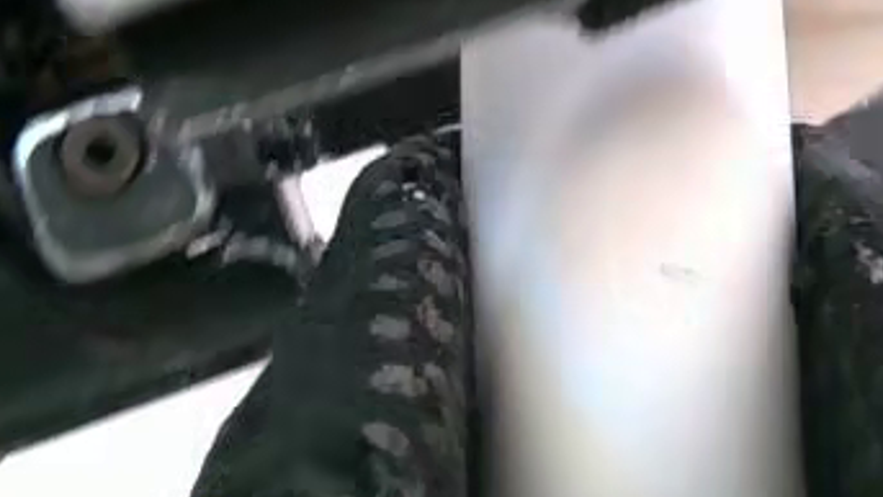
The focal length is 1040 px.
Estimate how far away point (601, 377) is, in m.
0.070
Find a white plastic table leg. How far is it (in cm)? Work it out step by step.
Location: (632, 196)
Edges: (486, 369), (792, 351)
Span in pixels = √((792 - 486)² + (369 - 351)²) = 307 px
True span ≈ 2.2 cm
Depth = focal length × true span / span in pixels = 1040 × 2.2 / 307 = 7.5 cm
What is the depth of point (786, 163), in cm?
7.8
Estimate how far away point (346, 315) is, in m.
0.065
